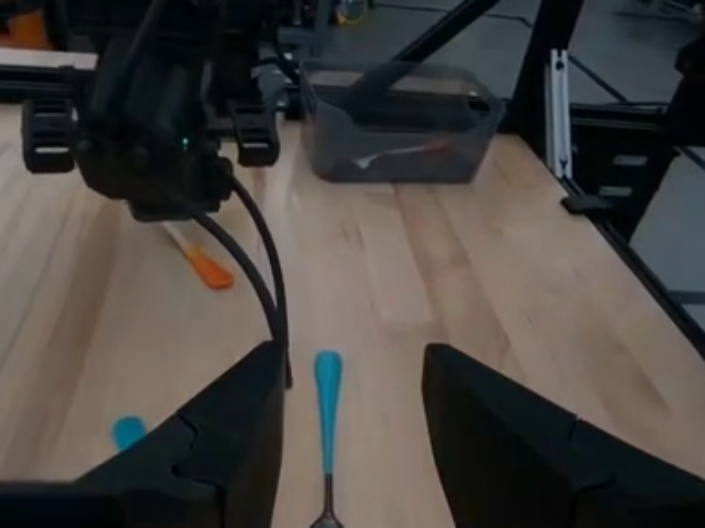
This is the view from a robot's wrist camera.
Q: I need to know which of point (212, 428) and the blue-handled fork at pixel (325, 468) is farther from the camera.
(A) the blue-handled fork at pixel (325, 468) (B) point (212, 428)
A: (A) the blue-handled fork at pixel (325, 468)
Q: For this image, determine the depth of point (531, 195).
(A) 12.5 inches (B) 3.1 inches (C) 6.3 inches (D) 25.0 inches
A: (D) 25.0 inches
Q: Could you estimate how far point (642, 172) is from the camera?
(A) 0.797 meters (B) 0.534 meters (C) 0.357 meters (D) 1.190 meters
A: (A) 0.797 meters
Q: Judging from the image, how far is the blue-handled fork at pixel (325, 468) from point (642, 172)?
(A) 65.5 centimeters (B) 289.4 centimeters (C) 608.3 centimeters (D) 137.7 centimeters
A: (A) 65.5 centimeters
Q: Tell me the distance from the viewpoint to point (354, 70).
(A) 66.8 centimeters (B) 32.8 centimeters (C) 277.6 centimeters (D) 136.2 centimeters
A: (A) 66.8 centimeters
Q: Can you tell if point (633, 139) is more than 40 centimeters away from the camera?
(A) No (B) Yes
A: (B) Yes
